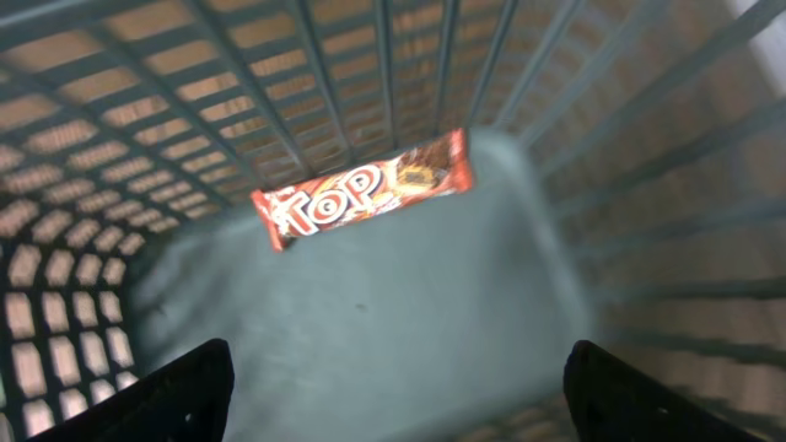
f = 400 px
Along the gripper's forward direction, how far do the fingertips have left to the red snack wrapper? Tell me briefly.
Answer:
Approximately 22.7 cm.
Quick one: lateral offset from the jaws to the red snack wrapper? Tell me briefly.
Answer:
4.8 cm left, roughly.
